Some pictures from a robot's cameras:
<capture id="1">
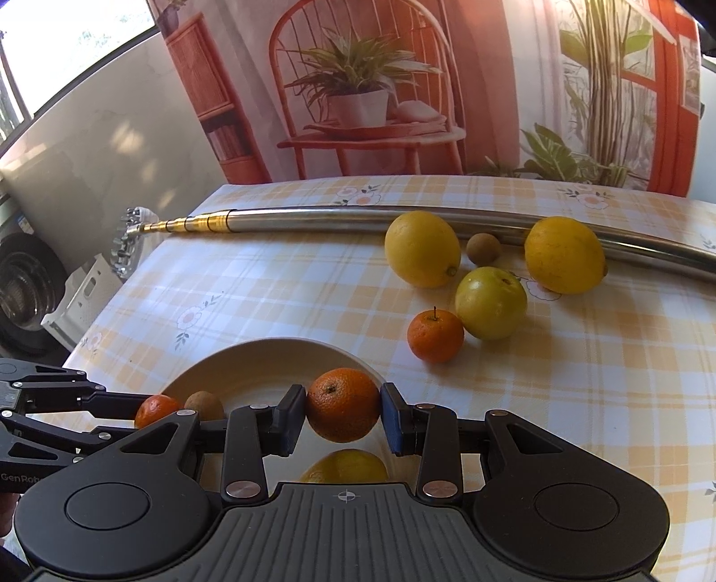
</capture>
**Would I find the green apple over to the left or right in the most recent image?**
right

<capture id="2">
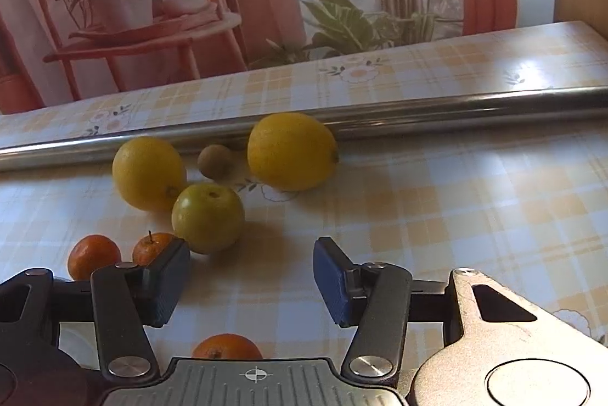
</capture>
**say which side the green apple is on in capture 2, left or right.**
left

